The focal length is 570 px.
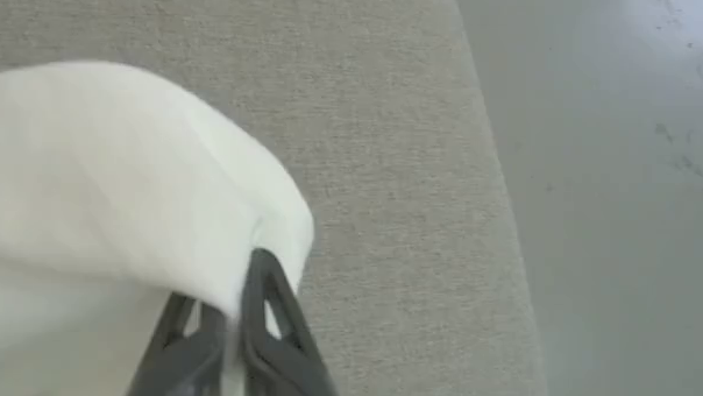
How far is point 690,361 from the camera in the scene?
84.0 cm

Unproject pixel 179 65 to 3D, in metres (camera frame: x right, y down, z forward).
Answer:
(-0.064, -0.050, 0.209)

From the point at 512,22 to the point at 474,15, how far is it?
0.218 feet

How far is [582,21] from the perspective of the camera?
917 mm

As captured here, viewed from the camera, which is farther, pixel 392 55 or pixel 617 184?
pixel 617 184

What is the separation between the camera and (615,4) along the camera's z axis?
3.142 feet

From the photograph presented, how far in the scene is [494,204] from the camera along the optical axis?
0.967ft

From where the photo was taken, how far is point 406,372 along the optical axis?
0.239m

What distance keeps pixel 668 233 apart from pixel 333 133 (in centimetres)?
77.1

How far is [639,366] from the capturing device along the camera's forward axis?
2.598 ft

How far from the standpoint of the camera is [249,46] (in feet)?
0.758

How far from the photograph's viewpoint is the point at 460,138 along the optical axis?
0.956 feet

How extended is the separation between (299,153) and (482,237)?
0.102 m

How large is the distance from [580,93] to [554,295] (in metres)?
0.290

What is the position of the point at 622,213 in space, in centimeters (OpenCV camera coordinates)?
(34.6, 2.2, 85.4)

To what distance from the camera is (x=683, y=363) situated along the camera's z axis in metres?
0.834

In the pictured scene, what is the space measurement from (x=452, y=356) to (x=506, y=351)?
34mm

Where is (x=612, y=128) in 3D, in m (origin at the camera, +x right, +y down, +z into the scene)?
(0.347, -0.094, 0.888)

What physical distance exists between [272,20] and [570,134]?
2.248 ft
